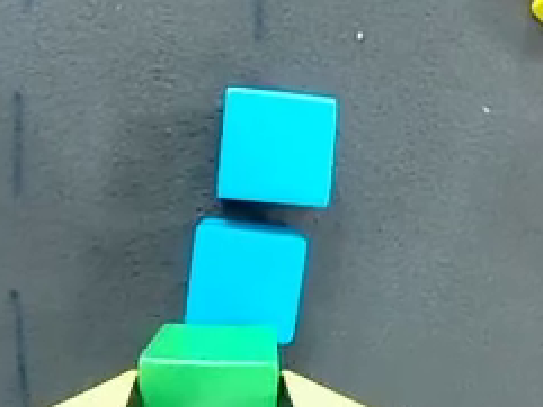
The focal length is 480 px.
In the real world, how wide is the blue cube at column 280, row 133? (Unit: centimeters) No need to be exact.
3 cm
Depth estimate for the green cube at column 203, row 378, please. (Unit: centimeters) No need to be exact.
10 cm
